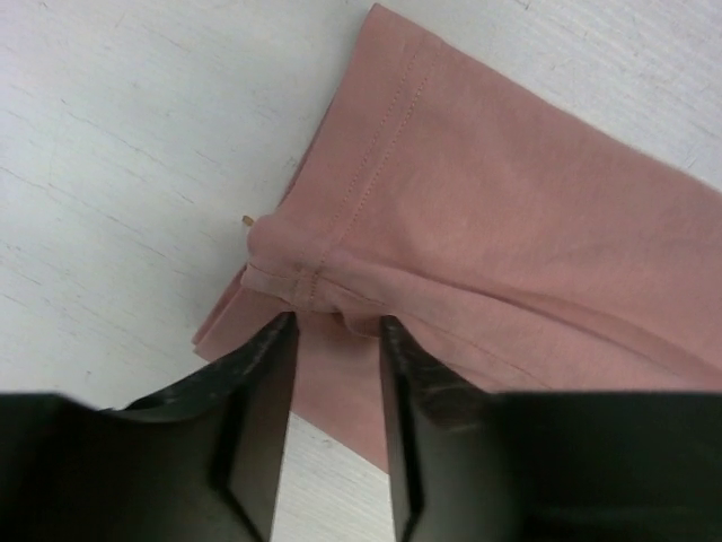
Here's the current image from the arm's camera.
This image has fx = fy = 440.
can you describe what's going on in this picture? a piece of dusty pink fabric with stitched seams lies partly folded on a pale, scuffed surface. two dark gripper fingers reach in from the bottom, close to a fold in the cloth.
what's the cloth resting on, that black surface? the surface under the cloth is actually pale, a whitish grey, not black.
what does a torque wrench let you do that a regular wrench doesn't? it lets you tighten a bolt or nut to a specific torque.
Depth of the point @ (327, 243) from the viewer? about 17 cm
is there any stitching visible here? yes, there are lines of stitching along the fabric.
